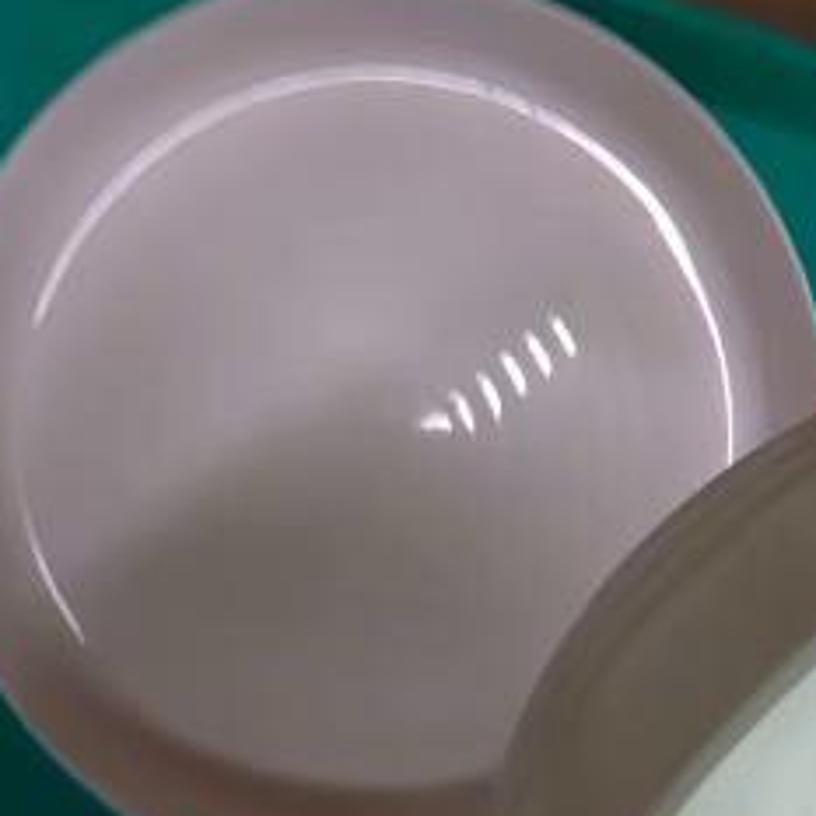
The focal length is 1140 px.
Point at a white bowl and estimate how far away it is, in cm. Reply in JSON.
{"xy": [372, 323], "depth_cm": 24.3}
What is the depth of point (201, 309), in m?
0.234
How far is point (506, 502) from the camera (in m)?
0.253
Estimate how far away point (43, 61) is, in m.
0.226
